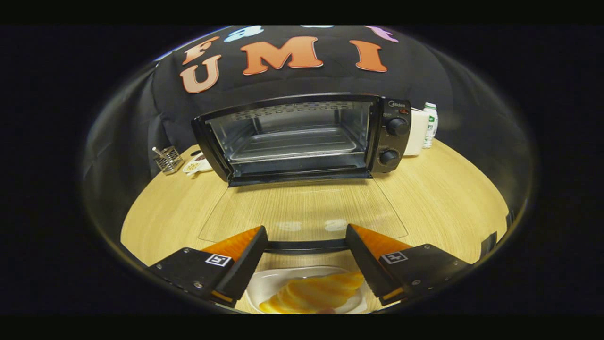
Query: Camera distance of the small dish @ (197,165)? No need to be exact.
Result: I'd estimate 16 inches.
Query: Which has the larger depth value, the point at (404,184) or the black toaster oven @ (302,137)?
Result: The black toaster oven @ (302,137) is the more distant one.
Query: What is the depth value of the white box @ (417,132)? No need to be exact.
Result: Estimated at 11 inches.
